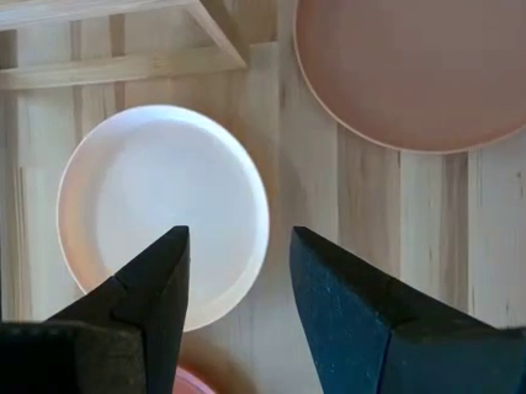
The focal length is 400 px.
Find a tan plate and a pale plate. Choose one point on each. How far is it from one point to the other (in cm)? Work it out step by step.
Tan plate: at (447, 41), depth ≈ 28.0 cm
Pale plate: at (160, 174), depth ≈ 34.4 cm
Gap in the image plane ≈ 23.0 cm
Depth gap = 34.4 - 28.0 = 6.4 cm
Total distance = √(gap in the image plane² + depth gap²) = √(23.0² + 6.4²) = 23.9 cm
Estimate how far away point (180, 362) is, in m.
0.34
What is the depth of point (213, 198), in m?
0.33
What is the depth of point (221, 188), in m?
0.33
